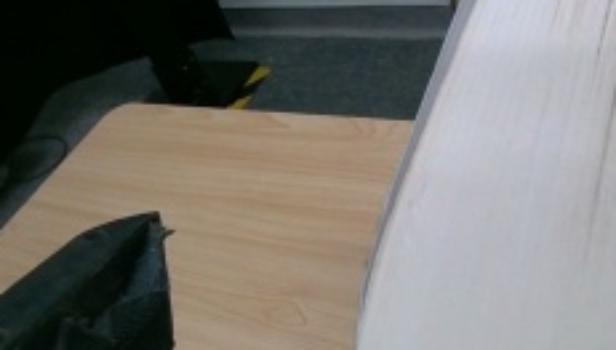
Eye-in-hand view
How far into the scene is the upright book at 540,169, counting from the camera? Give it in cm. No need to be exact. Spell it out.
seven centimetres
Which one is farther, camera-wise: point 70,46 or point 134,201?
point 70,46
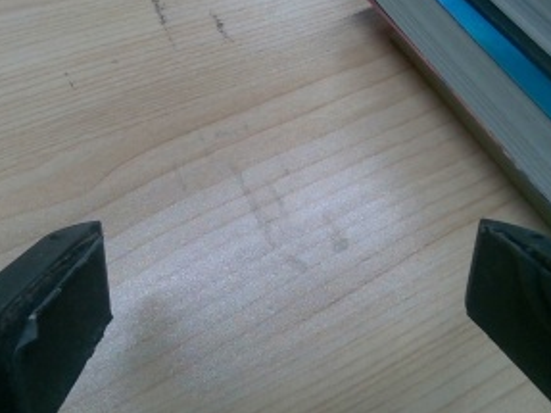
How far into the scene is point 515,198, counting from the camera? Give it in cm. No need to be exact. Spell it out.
sixteen centimetres
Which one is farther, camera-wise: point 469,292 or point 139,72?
point 139,72
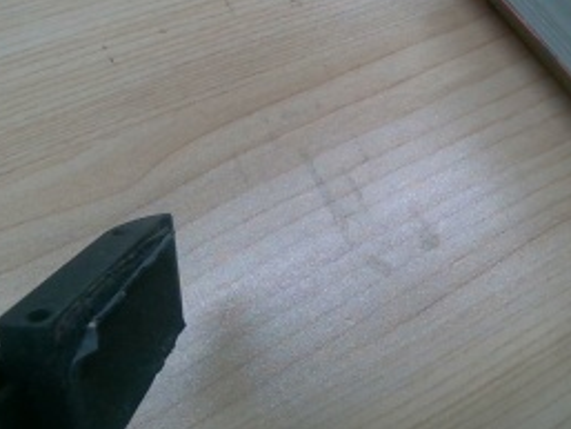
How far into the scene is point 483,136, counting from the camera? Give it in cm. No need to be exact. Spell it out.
fourteen centimetres
